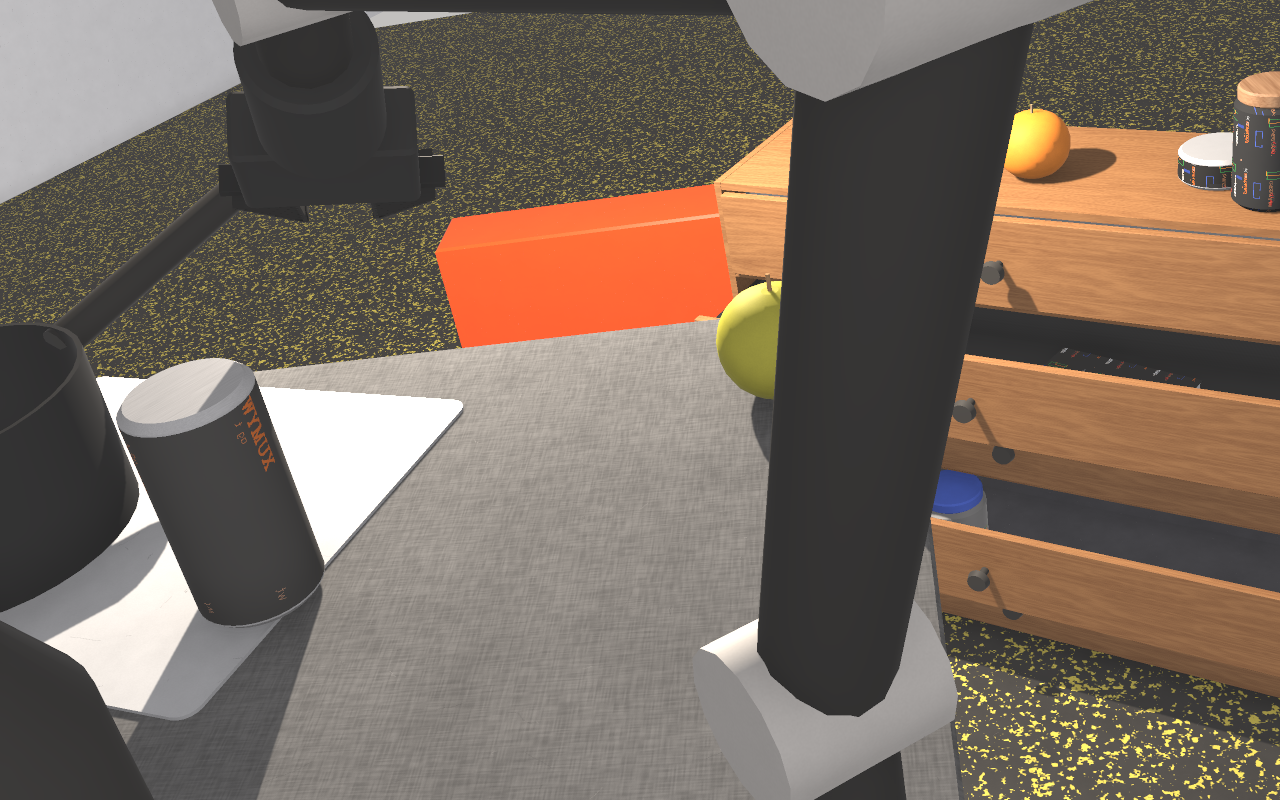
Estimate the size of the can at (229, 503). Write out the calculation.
Real size ≈ 13.4 cm
Edges: (171, 367), (279, 618)
Size in pixels = sqrt((279 - 171)^2 + (618 - 367)^2) = 273 px
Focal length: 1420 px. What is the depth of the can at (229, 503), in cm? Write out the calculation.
Distance from the camera = focal length * real size / size in pixels = 1420 * 13.4 / 273 = 69.7 cm
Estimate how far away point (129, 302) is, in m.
0.859
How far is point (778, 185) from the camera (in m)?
1.766
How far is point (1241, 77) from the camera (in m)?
3.404
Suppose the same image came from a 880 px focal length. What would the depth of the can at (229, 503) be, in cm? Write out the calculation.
Distance from the camera = focal length * real size / size in pixels = 880 * 13.4 / 273 = 43.2 cm
